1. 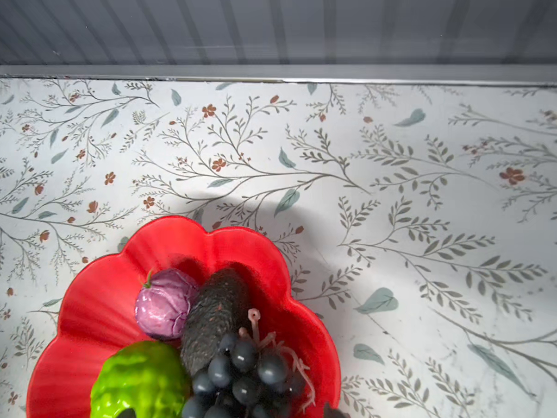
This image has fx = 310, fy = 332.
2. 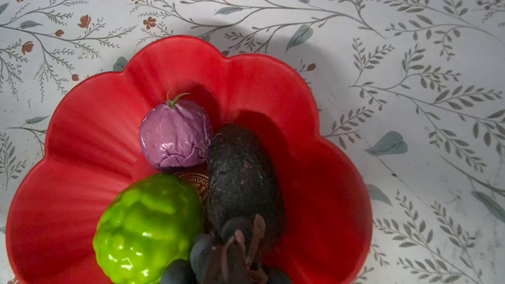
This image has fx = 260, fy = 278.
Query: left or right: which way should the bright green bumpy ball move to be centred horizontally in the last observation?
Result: Right
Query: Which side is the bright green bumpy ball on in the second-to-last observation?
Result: Left
